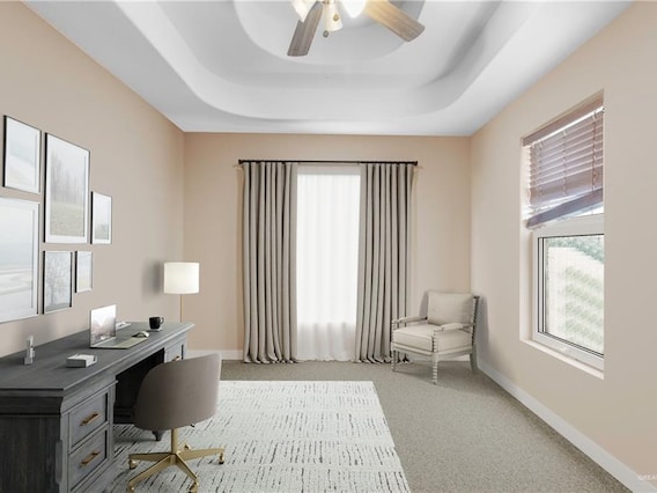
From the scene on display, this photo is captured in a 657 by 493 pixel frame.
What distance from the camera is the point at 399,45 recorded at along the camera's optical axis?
141 inches

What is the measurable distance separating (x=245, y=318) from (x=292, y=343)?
607mm

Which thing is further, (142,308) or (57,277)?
(142,308)

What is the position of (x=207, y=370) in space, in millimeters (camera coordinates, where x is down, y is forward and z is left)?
(690, 2412, 670)

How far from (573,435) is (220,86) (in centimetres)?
416

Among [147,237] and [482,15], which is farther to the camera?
[147,237]

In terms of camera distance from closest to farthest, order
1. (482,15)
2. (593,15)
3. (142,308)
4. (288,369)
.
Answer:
(593,15) < (482,15) < (142,308) < (288,369)

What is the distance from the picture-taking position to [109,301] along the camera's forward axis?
342 cm

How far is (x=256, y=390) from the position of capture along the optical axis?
4.04 meters

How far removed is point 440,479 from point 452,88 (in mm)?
3259

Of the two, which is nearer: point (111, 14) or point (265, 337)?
point (111, 14)

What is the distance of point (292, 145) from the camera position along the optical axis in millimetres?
5147

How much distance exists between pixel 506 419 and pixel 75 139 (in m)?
3.73

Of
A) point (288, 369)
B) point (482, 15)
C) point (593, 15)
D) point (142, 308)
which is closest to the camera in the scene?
point (593, 15)

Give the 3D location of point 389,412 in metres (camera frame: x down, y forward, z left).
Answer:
(1.35, 3.51, -0.49)

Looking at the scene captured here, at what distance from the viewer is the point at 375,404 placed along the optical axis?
145 inches

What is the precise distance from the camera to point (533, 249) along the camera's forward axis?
3720 mm

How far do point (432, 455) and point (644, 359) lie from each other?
1359 millimetres

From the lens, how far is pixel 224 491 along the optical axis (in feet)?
7.80

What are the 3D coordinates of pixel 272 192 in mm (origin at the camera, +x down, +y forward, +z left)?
(-626, 5045, 651)

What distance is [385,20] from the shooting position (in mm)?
2088

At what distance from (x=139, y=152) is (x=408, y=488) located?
11.2 feet

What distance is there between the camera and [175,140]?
15.9 feet
